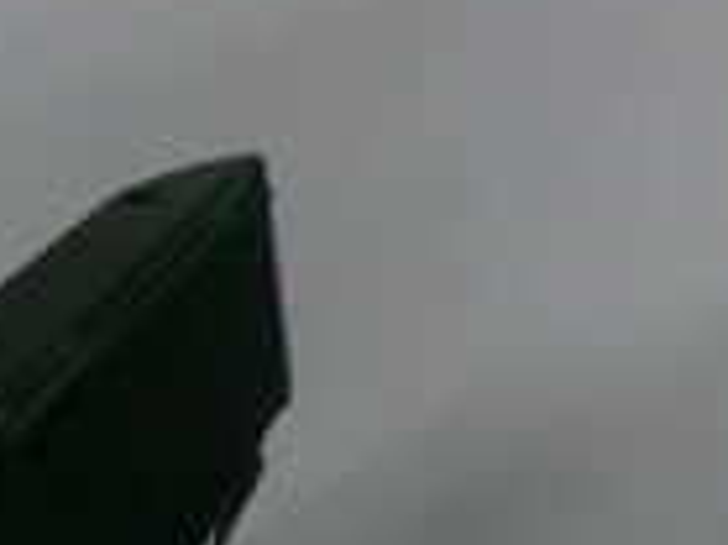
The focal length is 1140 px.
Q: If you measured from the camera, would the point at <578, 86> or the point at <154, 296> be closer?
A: The point at <154, 296>.
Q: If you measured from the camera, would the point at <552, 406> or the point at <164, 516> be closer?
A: The point at <164, 516>.
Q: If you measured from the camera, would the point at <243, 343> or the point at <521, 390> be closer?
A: The point at <243, 343>.
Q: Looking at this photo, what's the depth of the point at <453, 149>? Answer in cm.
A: 15.7 cm.
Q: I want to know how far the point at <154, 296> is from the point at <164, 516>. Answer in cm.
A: 1.4 cm.
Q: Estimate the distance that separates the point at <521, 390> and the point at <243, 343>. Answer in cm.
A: 5.8 cm.
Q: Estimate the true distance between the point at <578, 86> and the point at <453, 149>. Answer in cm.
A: 2.1 cm.
